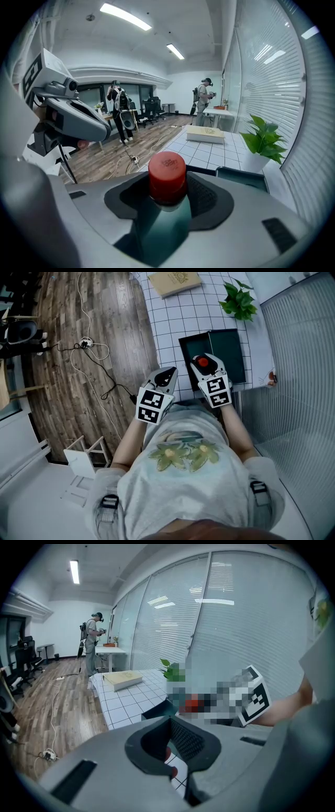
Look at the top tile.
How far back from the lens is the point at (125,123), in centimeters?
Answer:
170.3 cm.
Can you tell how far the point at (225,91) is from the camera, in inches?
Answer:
86.2 in.
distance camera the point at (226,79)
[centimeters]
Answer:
196.3 cm.
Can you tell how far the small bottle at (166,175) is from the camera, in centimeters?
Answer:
6.9 cm.
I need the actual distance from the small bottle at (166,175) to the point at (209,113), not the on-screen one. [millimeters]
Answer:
1691 mm.
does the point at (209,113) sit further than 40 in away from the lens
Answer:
Yes.
